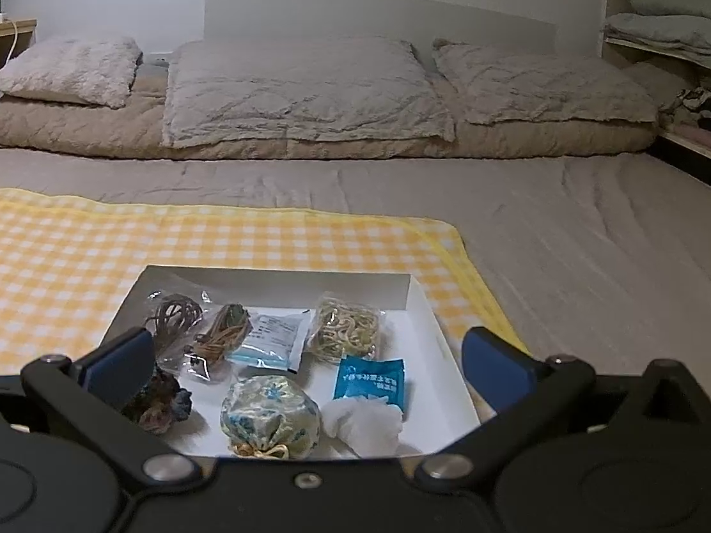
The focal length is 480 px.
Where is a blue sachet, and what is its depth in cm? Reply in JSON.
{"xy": [369, 383], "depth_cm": 40.2}
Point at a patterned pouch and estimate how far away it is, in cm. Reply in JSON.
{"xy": [270, 418], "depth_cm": 31.6}
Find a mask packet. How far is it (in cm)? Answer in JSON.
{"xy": [273, 339], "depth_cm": 44.3}
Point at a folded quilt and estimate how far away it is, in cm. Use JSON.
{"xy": [302, 96], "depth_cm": 110.1}
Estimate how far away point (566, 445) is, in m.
0.06
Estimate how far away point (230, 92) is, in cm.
107.5
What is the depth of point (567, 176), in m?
1.03
